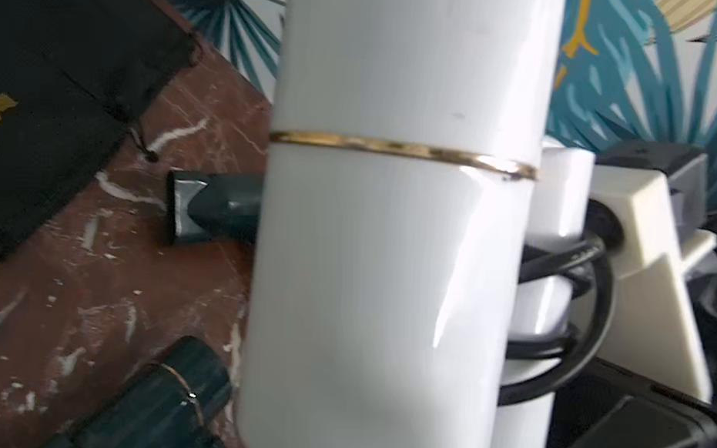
How far off is the white hair dryer at 394,266 from whoever took this picture?

10.4 centimeters

Report the point-to-point distance between the spot at 388,185 and the white hair dryer at 394,266.

1.5 centimeters

I'd like to know which is nearer the camera: the spot at 13,88 or the spot at 48,435.

The spot at 48,435

